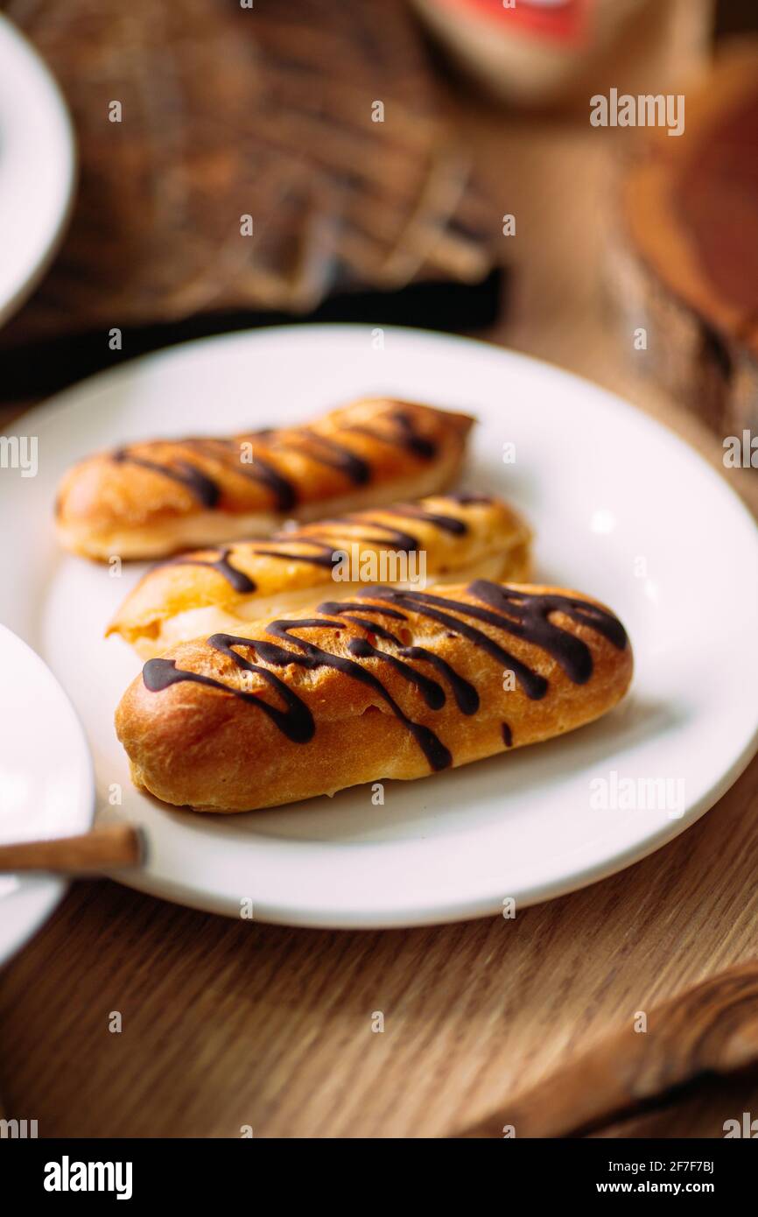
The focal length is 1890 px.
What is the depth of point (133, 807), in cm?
45.3
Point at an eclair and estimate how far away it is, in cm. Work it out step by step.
Location: (368, 692)
Edges: (123, 740), (627, 642)
Size in the image = sqrt((627 - 123)**2 + (740 - 642)**2) = 513 px
True size ~ 12.5 cm
Distance from the camera = focal length * true size / size in the image = 1890 * 12.5 / 513 = 46.1 cm
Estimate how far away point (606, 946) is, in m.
0.458
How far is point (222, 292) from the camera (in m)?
0.630
